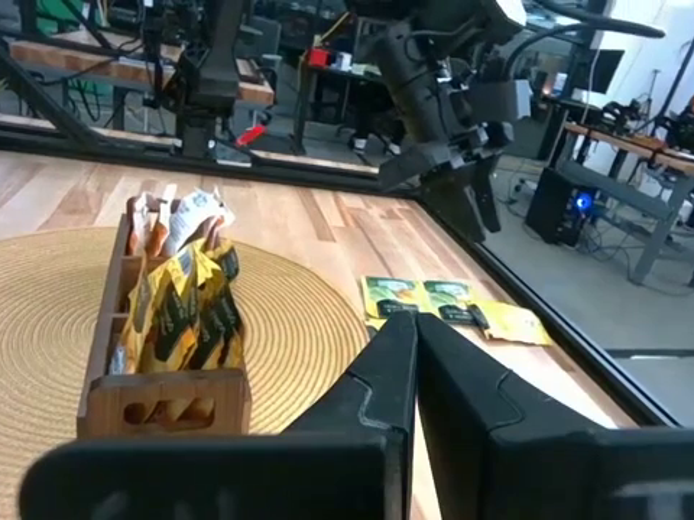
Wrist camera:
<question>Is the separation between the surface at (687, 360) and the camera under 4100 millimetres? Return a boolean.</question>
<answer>true</answer>
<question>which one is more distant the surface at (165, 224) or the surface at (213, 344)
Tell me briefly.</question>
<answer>Probably the surface at (165, 224).</answer>
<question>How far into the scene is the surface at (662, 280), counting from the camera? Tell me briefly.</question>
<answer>3176 millimetres or so.</answer>
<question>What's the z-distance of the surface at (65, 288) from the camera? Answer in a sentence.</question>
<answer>The camera is 390 millimetres from the surface at (65, 288).</answer>
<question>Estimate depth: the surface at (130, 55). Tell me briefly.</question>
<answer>Roughly 1541 millimetres from the viewpoint.</answer>
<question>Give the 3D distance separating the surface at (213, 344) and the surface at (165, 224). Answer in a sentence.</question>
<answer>My estimate is 161 millimetres.</answer>
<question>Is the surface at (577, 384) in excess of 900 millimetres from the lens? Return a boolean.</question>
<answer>false</answer>
